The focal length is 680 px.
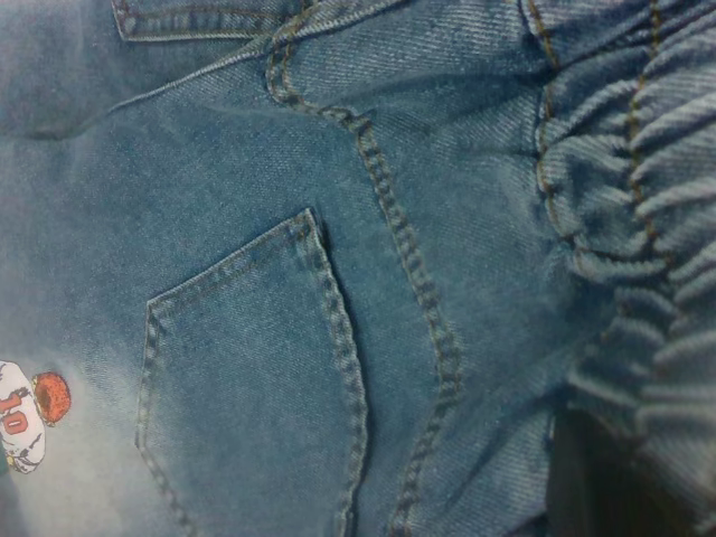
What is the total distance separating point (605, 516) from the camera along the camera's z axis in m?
0.09

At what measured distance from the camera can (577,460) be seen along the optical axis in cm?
10.4

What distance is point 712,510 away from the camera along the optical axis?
4.16 inches

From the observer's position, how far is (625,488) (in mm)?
95

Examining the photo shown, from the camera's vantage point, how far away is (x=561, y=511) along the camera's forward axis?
114 millimetres

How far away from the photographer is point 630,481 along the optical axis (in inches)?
3.85

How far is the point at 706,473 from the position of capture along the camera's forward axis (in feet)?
0.35

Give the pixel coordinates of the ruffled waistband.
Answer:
[638, 224]
